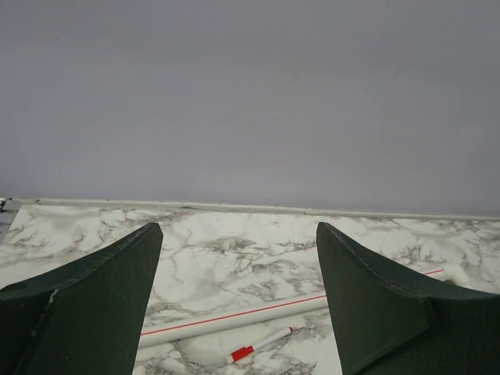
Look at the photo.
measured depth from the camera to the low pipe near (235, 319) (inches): 18.7
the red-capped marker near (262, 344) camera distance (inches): 18.2
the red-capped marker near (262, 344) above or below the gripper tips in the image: below
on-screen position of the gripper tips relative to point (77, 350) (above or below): above
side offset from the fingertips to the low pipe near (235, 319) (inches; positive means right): -0.8
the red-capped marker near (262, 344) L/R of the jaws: right
